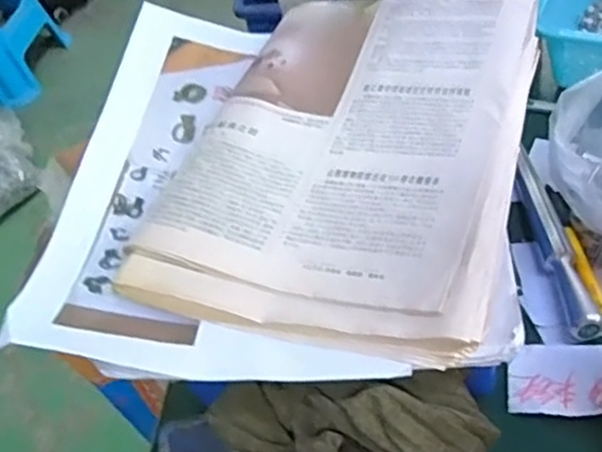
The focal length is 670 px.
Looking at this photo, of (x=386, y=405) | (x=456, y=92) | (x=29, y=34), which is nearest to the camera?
(x=386, y=405)

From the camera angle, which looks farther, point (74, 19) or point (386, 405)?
point (74, 19)

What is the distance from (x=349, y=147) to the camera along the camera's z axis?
42.7 centimetres

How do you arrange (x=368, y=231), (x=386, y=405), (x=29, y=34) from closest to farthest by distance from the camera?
(x=386, y=405) < (x=368, y=231) < (x=29, y=34)

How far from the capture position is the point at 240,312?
14.16 inches

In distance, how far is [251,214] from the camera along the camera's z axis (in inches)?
15.83

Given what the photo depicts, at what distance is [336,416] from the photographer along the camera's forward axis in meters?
0.333

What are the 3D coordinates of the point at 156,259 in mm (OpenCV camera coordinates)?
(-77, 20, 385)

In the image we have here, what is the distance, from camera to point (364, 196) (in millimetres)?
396

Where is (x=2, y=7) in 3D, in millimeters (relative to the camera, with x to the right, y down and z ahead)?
(-927, -685, 2337)

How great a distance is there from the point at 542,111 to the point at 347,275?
0.998 ft

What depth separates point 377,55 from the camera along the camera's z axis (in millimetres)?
468

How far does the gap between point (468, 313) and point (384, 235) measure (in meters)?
0.072

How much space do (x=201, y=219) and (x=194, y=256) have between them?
0.089ft

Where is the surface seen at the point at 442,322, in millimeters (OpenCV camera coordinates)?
(70, 47, 318)

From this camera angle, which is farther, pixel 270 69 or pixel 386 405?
pixel 270 69

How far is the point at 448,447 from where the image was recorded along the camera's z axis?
0.316 metres

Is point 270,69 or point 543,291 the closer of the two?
point 543,291

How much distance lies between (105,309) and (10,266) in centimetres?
139.6

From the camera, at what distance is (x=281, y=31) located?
52.0cm

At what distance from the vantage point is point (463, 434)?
1.039ft

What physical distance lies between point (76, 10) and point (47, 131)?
50.5cm

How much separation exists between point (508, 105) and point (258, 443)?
0.809ft
